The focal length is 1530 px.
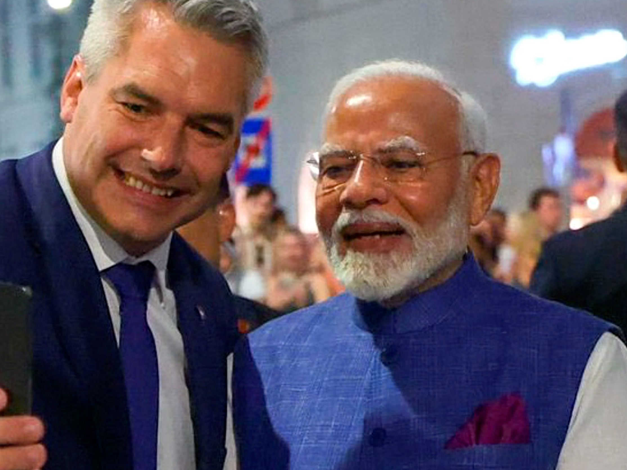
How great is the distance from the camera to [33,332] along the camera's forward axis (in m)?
2.14

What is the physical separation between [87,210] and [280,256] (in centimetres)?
627

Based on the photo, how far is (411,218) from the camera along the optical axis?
3.06m

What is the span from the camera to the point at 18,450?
66.7 inches

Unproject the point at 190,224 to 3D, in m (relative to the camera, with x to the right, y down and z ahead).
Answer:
(-0.44, -0.04, 5.37)

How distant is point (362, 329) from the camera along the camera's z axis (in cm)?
320

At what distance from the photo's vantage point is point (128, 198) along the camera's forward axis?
2.57 metres

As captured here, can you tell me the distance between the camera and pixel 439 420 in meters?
2.95

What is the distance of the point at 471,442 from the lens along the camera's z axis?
290 cm

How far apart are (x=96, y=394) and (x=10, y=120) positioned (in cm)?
4166

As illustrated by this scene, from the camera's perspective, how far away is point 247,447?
308 centimetres

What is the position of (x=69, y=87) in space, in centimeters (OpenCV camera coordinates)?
(-44, -27, 273)

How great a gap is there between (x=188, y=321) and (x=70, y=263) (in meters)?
0.33

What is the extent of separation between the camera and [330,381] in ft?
10.3

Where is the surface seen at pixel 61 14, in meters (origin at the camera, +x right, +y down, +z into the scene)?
(-6.49, -5.68, 39.06)

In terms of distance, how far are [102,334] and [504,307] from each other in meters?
0.93

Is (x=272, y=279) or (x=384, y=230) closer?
(x=384, y=230)

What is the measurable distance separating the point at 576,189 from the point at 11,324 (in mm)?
10770

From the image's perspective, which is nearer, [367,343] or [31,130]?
[367,343]

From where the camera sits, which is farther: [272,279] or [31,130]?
[31,130]

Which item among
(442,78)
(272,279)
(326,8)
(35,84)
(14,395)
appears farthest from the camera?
(35,84)

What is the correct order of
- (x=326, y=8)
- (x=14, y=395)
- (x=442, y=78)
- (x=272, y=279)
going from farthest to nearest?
1. (x=326, y=8)
2. (x=272, y=279)
3. (x=442, y=78)
4. (x=14, y=395)

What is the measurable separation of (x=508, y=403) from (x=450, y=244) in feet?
1.19
